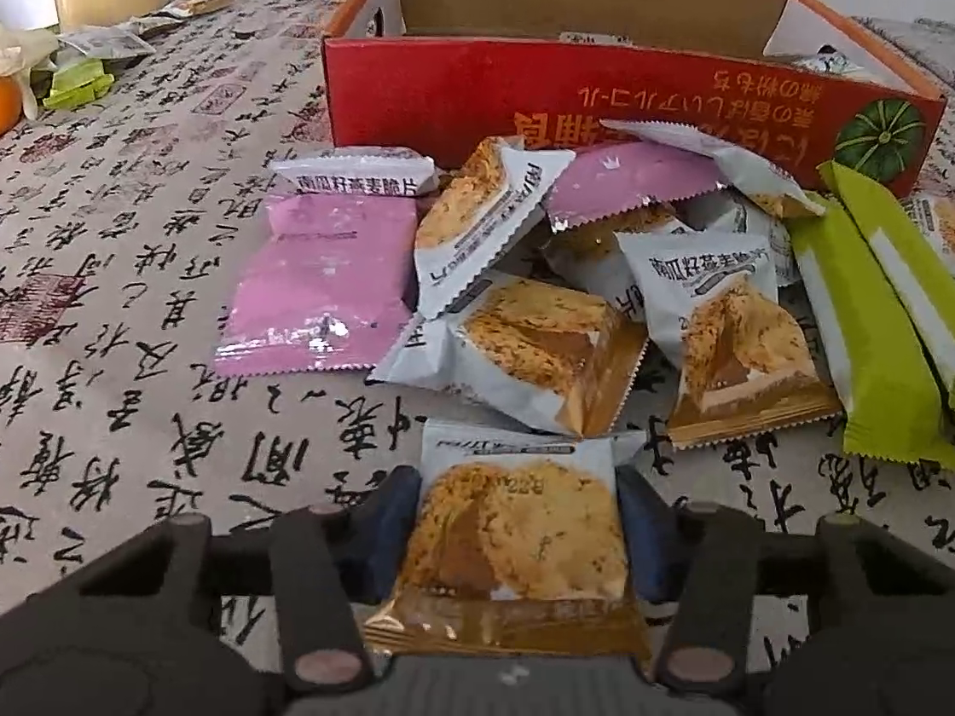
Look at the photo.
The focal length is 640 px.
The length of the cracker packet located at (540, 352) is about 6.6 cm.
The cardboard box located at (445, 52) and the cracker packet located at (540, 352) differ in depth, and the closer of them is the cracker packet.
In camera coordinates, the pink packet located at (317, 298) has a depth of 20.6 cm.
